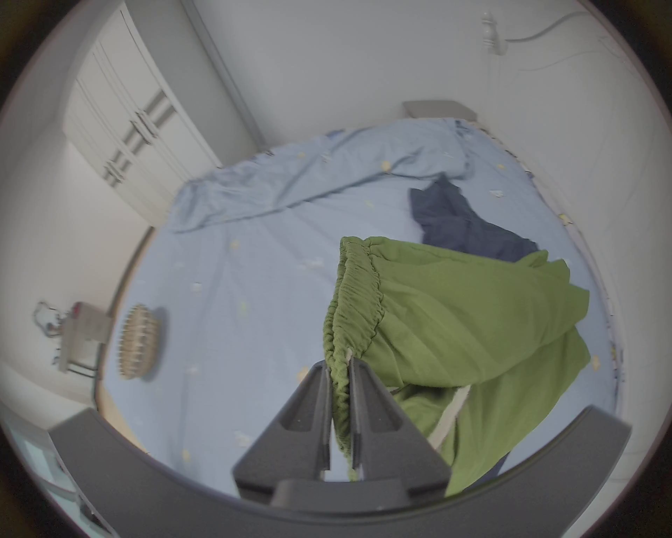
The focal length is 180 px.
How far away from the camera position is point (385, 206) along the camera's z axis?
44.7 cm

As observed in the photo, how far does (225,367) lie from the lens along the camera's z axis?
342mm

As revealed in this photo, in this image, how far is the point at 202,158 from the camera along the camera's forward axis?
91.8cm

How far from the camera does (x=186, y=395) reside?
324 millimetres

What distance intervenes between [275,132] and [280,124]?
0.266ft

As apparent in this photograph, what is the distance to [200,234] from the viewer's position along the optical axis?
2.131ft

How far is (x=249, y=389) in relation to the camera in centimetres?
30.7

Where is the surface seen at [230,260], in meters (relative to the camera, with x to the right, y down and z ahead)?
(-0.322, -0.028, 0.507)

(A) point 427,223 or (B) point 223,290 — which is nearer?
(A) point 427,223

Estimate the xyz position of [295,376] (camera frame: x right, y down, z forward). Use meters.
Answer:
(-0.074, 0.200, 0.302)

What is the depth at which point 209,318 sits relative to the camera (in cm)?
42.0

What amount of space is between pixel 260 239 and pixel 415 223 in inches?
16.88

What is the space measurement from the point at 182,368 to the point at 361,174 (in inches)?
29.91

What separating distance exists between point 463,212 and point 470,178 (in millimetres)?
209

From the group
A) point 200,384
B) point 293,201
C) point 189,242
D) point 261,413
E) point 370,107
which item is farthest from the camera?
point 370,107

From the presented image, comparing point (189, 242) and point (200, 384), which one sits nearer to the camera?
point (200, 384)

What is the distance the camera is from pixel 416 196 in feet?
1.352

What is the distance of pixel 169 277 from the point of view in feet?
1.905

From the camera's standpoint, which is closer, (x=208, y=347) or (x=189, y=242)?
(x=208, y=347)

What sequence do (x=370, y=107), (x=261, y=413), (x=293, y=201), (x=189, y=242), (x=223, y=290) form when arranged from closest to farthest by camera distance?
(x=261, y=413), (x=223, y=290), (x=293, y=201), (x=189, y=242), (x=370, y=107)

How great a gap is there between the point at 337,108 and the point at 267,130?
1.953 feet

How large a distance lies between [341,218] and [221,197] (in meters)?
0.553

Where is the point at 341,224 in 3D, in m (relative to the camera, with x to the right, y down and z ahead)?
(0.017, -0.114, 0.455)
